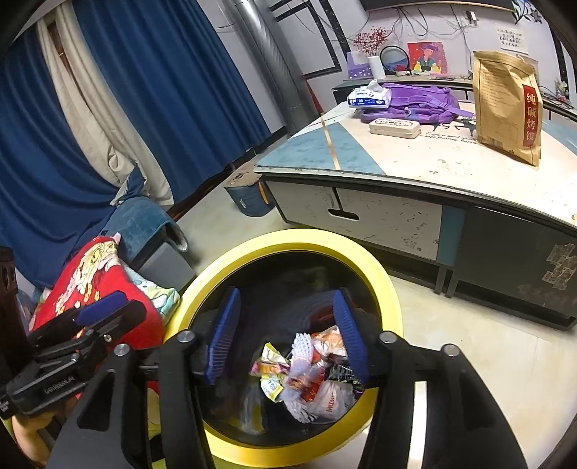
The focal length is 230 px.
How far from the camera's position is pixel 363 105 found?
0.686m

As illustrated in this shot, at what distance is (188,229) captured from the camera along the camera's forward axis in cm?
162.8

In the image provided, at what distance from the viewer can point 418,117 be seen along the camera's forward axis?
542 mm

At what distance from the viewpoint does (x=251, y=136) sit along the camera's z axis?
6.693ft

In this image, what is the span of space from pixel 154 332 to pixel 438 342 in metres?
0.679

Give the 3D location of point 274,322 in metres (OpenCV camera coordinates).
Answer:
(-0.025, 0.156, 0.378)

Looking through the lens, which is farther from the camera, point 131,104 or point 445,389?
point 131,104

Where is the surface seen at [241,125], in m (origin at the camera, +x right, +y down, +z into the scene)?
(-0.447, -1.047, 1.958)

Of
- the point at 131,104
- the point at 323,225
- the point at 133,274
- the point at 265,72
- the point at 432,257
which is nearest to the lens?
the point at 133,274

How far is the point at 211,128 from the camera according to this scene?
69.91 inches

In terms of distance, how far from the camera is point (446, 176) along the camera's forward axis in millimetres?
367

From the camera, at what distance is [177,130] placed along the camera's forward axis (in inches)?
61.83

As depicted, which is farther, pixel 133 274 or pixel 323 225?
pixel 323 225

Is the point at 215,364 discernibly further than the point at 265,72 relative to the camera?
No

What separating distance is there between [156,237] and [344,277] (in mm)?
976

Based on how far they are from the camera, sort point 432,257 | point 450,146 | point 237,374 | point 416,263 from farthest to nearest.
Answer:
point 416,263, point 432,257, point 450,146, point 237,374

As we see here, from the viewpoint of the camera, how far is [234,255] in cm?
30.5

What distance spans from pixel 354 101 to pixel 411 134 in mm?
302

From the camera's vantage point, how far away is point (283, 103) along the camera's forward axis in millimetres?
1954

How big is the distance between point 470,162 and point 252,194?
1.065 metres

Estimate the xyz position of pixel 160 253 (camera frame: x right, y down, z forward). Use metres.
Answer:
(-0.609, 0.089, 0.956)

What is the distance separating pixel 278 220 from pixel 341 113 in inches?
25.66

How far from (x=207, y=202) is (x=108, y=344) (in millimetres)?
1860
